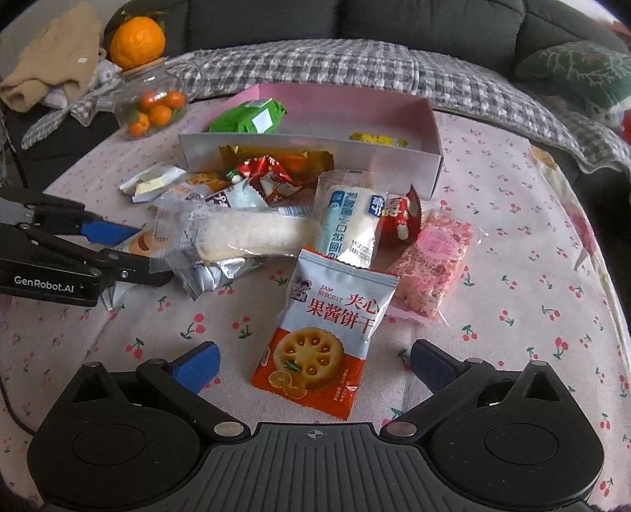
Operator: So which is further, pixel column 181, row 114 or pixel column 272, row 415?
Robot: Pixel column 181, row 114 sits farther back.
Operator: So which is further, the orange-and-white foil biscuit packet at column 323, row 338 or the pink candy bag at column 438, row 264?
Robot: The pink candy bag sits farther back.
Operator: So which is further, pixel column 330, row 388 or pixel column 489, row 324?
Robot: Pixel column 489, row 324 sits farther back.
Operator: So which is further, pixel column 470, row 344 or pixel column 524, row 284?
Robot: Pixel column 524, row 284 sits farther back.
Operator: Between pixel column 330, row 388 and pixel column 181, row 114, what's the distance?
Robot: 50.0 cm or so.
